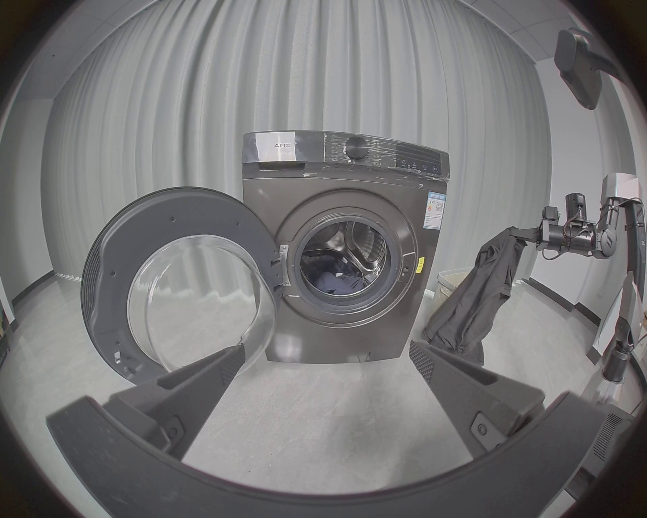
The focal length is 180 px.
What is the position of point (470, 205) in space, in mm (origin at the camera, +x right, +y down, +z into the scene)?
(1070, -384, 1008)

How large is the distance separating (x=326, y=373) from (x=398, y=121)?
1.371 metres

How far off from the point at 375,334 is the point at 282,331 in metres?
0.348

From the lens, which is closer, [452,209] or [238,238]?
[238,238]

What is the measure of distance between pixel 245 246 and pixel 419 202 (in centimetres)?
47.3

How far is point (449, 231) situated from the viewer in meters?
1.053

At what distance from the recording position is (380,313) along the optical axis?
587 millimetres

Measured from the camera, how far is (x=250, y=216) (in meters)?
0.357

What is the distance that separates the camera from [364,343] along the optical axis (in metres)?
0.637

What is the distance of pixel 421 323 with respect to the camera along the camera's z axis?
0.931 meters

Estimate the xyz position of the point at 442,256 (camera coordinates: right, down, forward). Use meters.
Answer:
(0.867, -0.016, 1.120)

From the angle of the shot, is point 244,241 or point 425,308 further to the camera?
point 425,308

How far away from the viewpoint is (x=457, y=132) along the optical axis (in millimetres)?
813

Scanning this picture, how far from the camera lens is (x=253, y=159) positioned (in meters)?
0.385

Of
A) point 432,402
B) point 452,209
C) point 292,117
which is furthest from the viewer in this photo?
point 452,209

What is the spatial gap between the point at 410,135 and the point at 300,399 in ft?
4.556

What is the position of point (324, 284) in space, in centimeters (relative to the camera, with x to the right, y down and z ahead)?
(0.5, 11.2, 75.5)

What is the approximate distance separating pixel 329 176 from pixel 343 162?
0.166ft

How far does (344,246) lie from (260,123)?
79.2 centimetres

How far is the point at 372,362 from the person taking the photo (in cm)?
69.8

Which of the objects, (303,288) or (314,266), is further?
(314,266)

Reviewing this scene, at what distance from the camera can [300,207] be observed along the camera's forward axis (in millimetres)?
455

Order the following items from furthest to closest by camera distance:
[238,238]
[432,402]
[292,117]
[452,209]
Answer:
[452,209]
[292,117]
[432,402]
[238,238]
